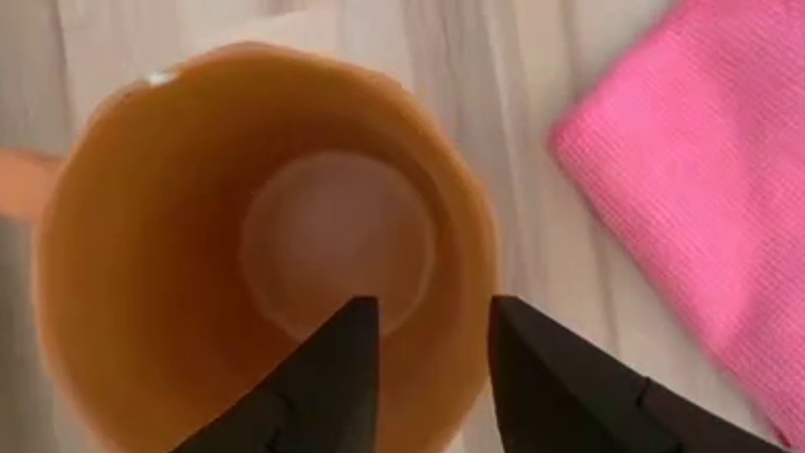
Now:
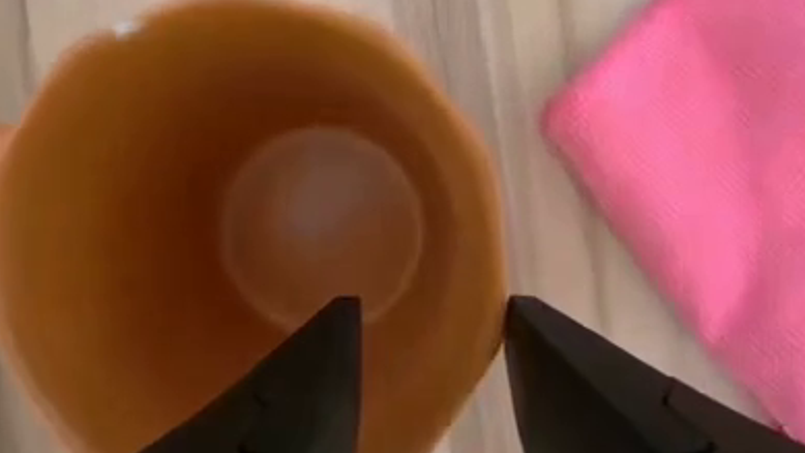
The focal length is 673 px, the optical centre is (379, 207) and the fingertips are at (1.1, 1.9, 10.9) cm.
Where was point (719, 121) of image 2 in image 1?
[718, 142]
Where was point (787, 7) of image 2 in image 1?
[783, 32]
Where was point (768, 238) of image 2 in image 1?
[768, 253]
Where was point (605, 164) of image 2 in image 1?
[610, 183]
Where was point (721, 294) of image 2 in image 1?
[724, 306]
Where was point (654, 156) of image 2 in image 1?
[658, 175]
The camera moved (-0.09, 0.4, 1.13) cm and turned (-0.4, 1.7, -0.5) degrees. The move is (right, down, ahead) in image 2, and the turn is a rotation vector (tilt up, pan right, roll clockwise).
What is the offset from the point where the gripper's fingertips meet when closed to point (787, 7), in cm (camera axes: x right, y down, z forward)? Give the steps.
Match in image 1: (783, 32)
Lens distortion: small
Without the rotation = (783, 32) rotated by (0.4, -1.7, 0.5) degrees = (758, 33)
Shift in x = 758 - 787 = -29 px
Pixels from centre = 758 - 379 = 379 px
Depth = (focal length · move right - pixels from centre · move ahead) / shift = (673 · (-0.09) - 379 · 1.13) / (-29) = (-60.57 - 428.27) / (-29) = -488.84 / (-29) = 16.9 cm
Right of the camera ≈ 10.4 cm
Down from the camera ≈ -5.1 cm
From the fingertips = (right, down, depth) - fingertips = (10.4, -5.1, 16.9) - (1.1, 1.9, 10.9) = (9.3, -7.0, 6.0) cm
Between the fingers? no
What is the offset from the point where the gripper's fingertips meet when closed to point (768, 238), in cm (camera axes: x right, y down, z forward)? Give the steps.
Match in image 1: (768, 253)
Lens distortion: small
Without the rotation = (768, 253) rotated by (0.4, -1.7, 0.5) degrees = (741, 251)
Shift in x = 741 - 768 = -27 px
Pixels from centre = 741 - 379 = 362 px
Depth = (focal length · move right - pixels from centre · move ahead) / shift = (673 · (-0.09) - 362 · 1.13) / (-27) = (-60.57 - 409.06) / (-27) = -469.63 / (-27) = 17.4 cm
Right of the camera = (x - centre x) · depth / focal length = (768 - 379) · 17.4 / 673 = 10.1 cm
Down from the camera = (y - centre y) · depth / focal length = (238 - 207) · 17.4 / 673 = 0.8 cm
From the fingertips = (right, down, depth) - fingertips = (10.1, 0.8, 17.4) - (1.1, 1.9, 10.9) = (9.0, -1.1, 6.5) cm
Between the fingers? no
